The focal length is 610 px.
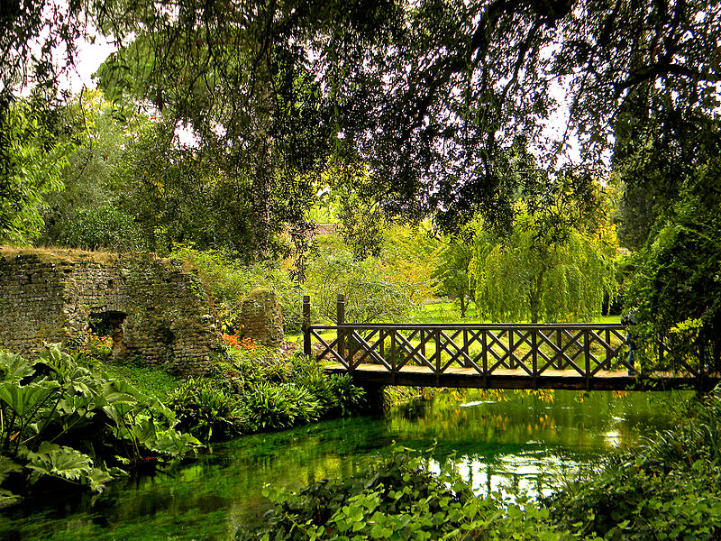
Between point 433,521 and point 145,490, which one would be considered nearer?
point 433,521

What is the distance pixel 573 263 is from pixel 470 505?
12466mm

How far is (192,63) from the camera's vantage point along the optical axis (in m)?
5.09

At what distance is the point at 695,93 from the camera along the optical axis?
14.2 feet

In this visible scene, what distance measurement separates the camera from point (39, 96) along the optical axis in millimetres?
5027

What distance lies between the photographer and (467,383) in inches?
439

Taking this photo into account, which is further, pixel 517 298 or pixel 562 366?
pixel 517 298

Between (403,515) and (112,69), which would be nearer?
(403,515)

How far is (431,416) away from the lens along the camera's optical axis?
12.7 metres

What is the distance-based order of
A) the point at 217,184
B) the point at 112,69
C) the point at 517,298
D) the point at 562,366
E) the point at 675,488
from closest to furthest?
1. the point at 675,488
2. the point at 112,69
3. the point at 217,184
4. the point at 562,366
5. the point at 517,298

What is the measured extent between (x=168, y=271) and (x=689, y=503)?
10814 mm

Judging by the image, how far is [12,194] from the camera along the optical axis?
911 cm

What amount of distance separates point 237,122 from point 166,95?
2.01ft

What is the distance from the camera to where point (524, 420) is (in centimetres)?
1165

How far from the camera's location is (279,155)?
5.64 m

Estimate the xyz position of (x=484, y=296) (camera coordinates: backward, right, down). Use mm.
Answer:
(-15031, 3073, 637)

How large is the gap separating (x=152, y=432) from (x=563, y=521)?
7027 millimetres

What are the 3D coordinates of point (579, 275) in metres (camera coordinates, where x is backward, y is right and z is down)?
(-14.41, 5.22, 0.12)

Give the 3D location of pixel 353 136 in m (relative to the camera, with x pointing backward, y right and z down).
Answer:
(-5.18, -0.06, -1.14)

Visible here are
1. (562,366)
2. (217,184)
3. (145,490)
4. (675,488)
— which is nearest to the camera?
(675,488)

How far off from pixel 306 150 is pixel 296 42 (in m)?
0.90

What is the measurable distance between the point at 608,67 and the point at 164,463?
25.5 ft

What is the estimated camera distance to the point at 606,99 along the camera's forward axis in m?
4.79
